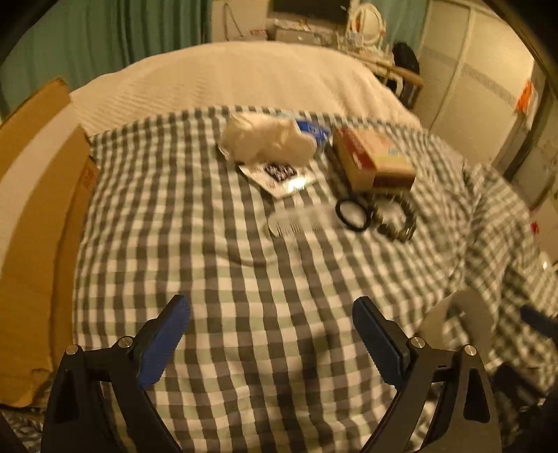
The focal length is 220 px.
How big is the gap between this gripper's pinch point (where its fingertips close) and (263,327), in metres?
0.024

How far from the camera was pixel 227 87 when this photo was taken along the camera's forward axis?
0.275 meters

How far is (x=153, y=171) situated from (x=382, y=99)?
1.542 feet

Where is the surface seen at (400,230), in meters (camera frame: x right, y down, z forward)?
(0.136, -0.008, 0.195)

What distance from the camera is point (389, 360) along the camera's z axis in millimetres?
66

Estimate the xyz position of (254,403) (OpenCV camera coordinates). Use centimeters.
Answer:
(-1.0, 10.6, 10.7)

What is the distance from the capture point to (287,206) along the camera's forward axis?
19.1 cm

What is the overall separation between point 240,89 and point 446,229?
0.356 m

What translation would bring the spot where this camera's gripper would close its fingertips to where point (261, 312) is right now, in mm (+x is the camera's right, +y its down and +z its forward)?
(-6, 15, 6)

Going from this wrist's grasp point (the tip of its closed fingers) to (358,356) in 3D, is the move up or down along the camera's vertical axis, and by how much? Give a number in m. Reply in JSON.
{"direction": "down", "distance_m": 0.044}

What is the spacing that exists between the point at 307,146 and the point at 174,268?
0.169 metres

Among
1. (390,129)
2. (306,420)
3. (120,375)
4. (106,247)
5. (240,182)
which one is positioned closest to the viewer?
(120,375)

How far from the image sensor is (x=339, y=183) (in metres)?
0.220

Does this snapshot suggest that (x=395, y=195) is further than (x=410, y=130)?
No

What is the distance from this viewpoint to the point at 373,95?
337mm

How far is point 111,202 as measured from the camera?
0.174 m

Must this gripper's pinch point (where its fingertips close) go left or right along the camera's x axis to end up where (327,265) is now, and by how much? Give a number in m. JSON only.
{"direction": "right", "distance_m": 0.044}

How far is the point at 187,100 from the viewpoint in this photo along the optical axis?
25.6 cm

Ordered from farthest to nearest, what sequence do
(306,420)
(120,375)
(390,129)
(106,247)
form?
(390,129), (106,247), (306,420), (120,375)

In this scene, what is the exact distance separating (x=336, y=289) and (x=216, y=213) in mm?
116

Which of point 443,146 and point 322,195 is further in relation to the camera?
point 443,146

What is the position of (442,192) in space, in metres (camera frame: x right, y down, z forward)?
(0.244, -0.066, 0.228)

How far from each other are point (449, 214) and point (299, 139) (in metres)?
0.227

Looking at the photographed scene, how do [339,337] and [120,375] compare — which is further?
[339,337]

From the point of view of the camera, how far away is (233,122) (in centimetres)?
19.8

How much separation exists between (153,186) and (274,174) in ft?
0.410

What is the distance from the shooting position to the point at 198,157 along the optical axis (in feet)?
0.712
